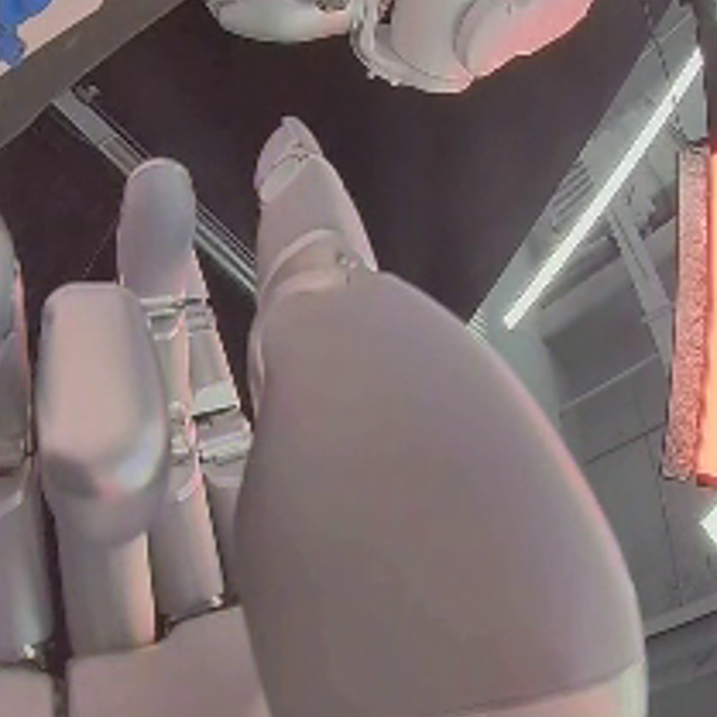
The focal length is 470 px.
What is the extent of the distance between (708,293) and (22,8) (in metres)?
0.79

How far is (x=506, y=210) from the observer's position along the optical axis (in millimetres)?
1417

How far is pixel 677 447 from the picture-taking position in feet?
1.80

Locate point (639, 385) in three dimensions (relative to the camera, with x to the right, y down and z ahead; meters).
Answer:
(1.885, 0.165, 2.831)

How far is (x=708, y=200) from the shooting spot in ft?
1.83

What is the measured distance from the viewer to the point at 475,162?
4.261ft

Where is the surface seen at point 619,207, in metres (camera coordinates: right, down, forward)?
(1.522, -0.673, 2.425)

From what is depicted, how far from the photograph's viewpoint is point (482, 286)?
1.54 m

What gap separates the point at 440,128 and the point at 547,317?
2079 millimetres

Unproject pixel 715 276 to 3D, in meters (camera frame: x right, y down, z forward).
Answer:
(0.508, -0.085, 0.553)

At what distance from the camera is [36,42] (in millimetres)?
289

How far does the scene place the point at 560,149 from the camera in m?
1.35

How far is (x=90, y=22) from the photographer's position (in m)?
0.37

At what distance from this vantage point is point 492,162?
1.31m
